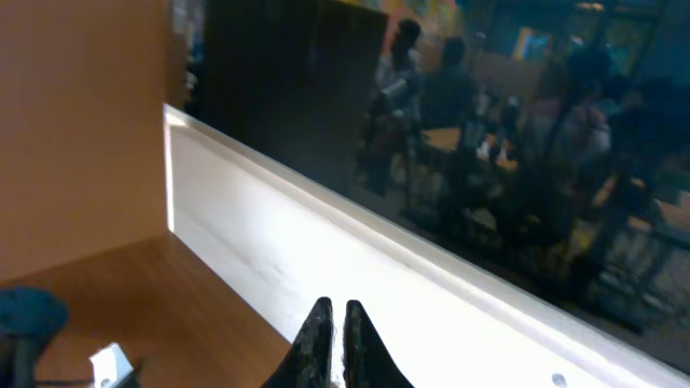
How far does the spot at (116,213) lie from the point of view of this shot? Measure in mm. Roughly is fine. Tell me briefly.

Maybe 973 millimeters.

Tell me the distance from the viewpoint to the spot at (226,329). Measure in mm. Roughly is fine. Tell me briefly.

About 830 millimeters.

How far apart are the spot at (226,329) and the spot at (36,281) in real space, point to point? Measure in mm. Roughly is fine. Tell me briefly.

roughly 490 millimeters

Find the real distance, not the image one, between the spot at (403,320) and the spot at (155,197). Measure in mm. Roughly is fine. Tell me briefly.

Straight line: 825 millimeters.

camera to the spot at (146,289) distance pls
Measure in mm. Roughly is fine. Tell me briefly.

The spot at (146,289) sits about 894 millimeters away.

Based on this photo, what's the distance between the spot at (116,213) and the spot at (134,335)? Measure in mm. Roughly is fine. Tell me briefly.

Roughly 371 millimeters in a straight line.

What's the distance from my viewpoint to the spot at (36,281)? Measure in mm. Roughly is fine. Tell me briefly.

About 851 millimeters.

